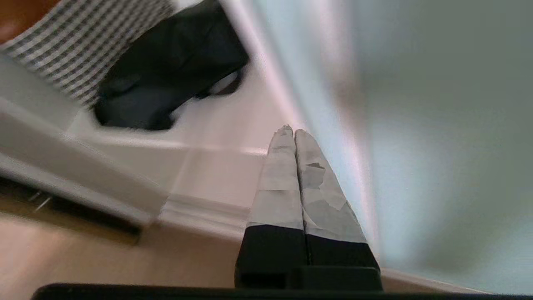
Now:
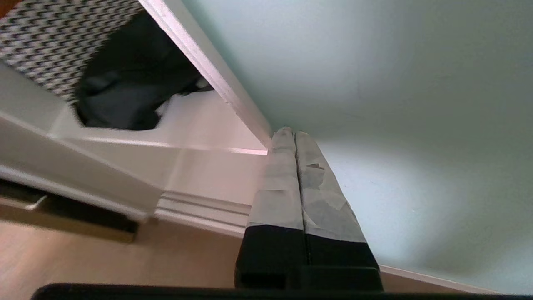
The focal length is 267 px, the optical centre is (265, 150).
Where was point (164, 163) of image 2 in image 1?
[170, 167]
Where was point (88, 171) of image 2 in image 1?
[98, 172]
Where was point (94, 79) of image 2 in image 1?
[116, 81]
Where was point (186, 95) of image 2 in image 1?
[200, 99]
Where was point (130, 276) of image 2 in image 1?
[133, 279]
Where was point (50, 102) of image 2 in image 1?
[66, 106]
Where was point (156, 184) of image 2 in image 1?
[162, 187]
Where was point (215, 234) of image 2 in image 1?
[218, 238]
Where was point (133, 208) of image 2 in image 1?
[139, 211]
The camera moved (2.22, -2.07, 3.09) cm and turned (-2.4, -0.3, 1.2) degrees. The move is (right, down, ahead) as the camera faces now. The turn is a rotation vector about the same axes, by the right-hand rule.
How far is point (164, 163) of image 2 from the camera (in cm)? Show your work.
Match in image 1: (170, 167)
Lens distortion: small
Without the rotation = (170, 167) rotated by (2.4, 0.3, -1.2) degrees = (172, 158)
Parallax in x = 172 − 164 = 8 px, too small to triangulate
Depth ≈ 106.8 cm
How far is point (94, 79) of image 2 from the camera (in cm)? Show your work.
Match in image 1: (116, 81)
Lens distortion: small
Without the rotation = (116, 81) rotated by (2.4, 0.3, -1.2) degrees = (115, 72)
Parallax in x = 115 − 94 = 21 px
Pixels from centre = 115 − 265 = -150 px
Depth = (focal length × move right − pixels from centre × move ahead) / parallax = (267 × 2.22 − (-150) × 3.09) / 21 = (592.74 − (-463.5)) / 21 = 1056.24 / 21 = 50.3 cm
